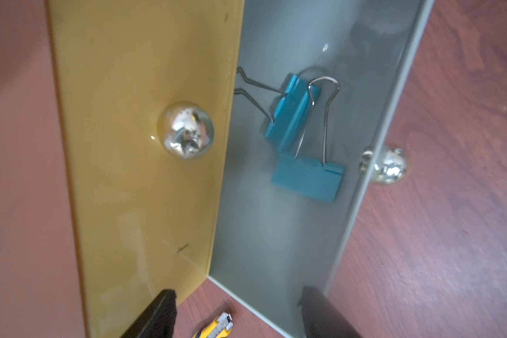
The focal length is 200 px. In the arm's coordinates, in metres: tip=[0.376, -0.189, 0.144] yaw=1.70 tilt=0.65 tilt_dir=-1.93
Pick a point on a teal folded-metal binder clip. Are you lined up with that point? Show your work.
Teal folded-metal binder clip: pixel (287, 122)
Where the gripper would land if lowered vertically: (312, 212)
Gap right in the image ≈ -0.025 m
Gap up in the image ≈ 0.084 m
Image right, in the arm's axes = (cos(yaw), sin(yaw)) = (cos(1.70), sin(1.70)) = (-0.129, 0.992)
Image up, in the arm's axes = (-sin(yaw), cos(yaw)) = (-0.992, -0.129)
Move = gap right · image right + gap up · image up = -0.025 · (-0.129, 0.992) + 0.084 · (-0.992, -0.129) = (-0.080, -0.036) m
Goal = tip + move = (0.376, -0.189) + (-0.080, -0.036) = (0.296, -0.225) m
Distance to move = √((-0.080)² + (-0.036)²) = 0.088 m
Lined up (within 0.02 m)? 0.088 ≥ 0.02, so no
